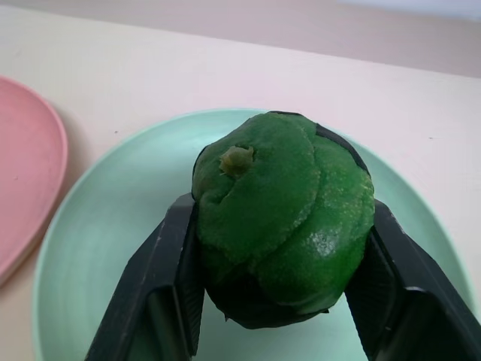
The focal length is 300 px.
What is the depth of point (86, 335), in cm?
12.5
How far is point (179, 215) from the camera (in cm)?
7.4
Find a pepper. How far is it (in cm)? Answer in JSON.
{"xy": [282, 189], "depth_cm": 6.3}
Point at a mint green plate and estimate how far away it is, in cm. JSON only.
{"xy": [119, 201], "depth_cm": 16.1}
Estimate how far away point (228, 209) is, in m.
0.068
